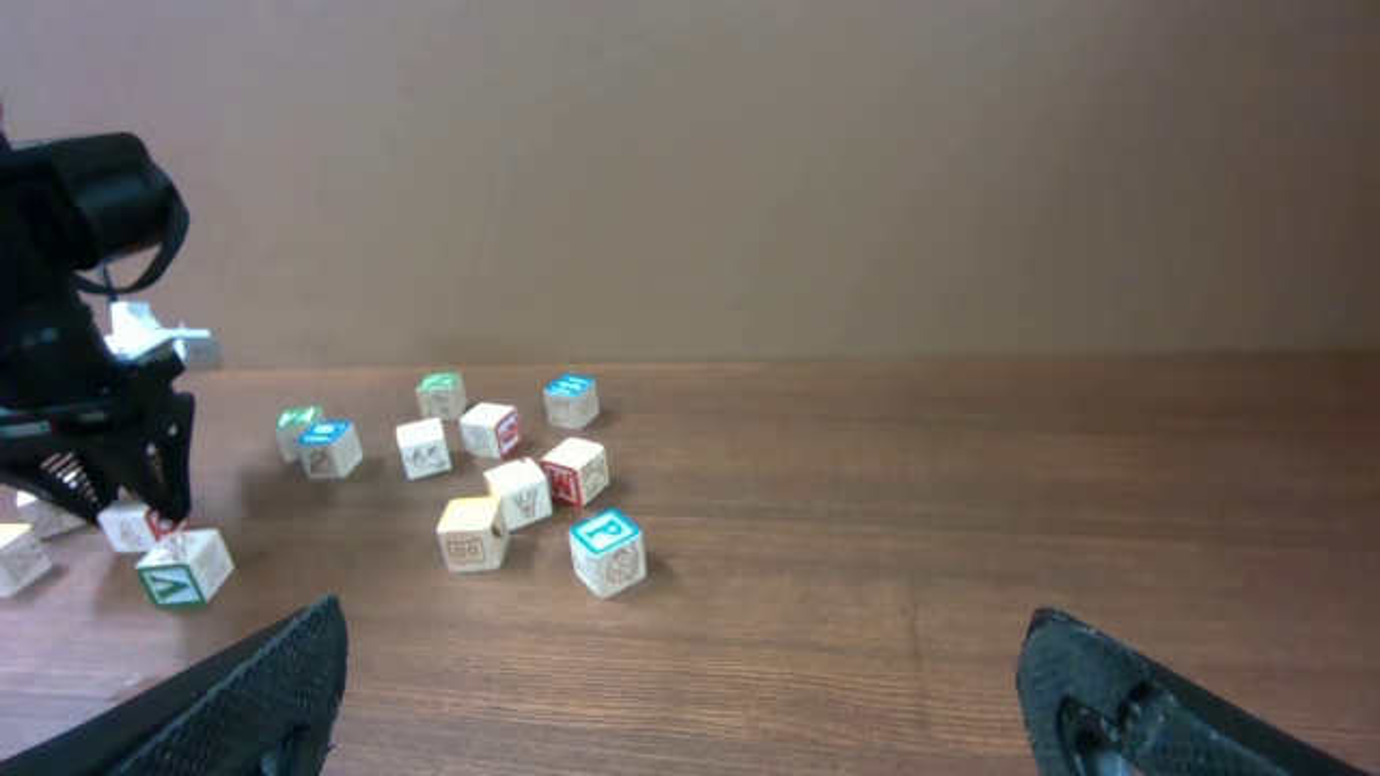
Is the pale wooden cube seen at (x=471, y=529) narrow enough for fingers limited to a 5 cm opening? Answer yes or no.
yes

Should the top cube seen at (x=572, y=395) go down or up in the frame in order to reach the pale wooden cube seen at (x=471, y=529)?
down

